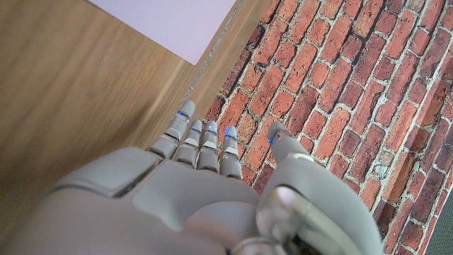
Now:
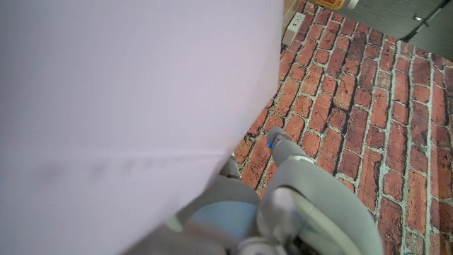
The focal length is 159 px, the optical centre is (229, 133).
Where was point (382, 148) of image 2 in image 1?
[387, 80]
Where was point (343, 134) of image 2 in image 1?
[353, 66]
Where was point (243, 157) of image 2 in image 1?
[252, 87]
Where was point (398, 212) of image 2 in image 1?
[381, 136]
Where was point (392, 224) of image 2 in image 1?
[372, 145]
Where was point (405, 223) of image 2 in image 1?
[384, 144]
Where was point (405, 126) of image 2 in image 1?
[419, 57]
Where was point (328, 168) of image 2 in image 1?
[331, 98]
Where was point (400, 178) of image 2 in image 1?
[393, 108]
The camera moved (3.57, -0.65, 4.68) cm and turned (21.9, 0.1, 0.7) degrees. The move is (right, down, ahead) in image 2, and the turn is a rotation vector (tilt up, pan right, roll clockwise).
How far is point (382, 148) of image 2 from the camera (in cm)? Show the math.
Same point in image 1: (387, 80)
Lens distortion: small
Corrected for the turn = (387, 80) rotated by (-21.9, -0.1, -0.7) degrees = (378, 141)
Shift in y = 141 - 148 = -7 px, too small to triangulate
Depth by eye ≈ 56.7 cm
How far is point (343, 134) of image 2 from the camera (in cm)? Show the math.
Same point in image 1: (353, 66)
Lens distortion: small, but non-square pixels can throw off triangulation
Depth by eye ≈ 58.3 cm
